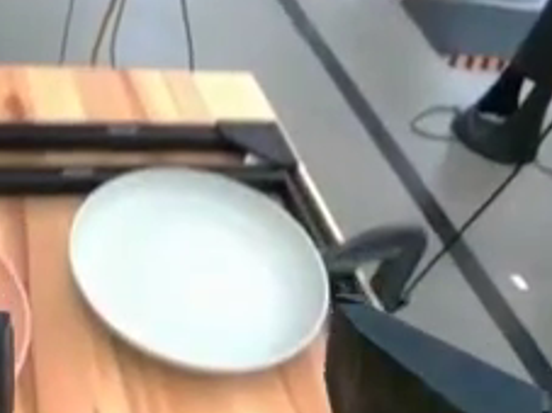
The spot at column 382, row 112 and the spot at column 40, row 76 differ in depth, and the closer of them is the spot at column 40, row 76.
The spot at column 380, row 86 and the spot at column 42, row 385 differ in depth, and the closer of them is the spot at column 42, row 385.
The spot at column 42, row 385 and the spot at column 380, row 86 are 253 cm apart.
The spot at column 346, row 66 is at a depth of 297 cm.
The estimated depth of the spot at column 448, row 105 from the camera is 296 cm.
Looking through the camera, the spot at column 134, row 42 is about 266 cm away.
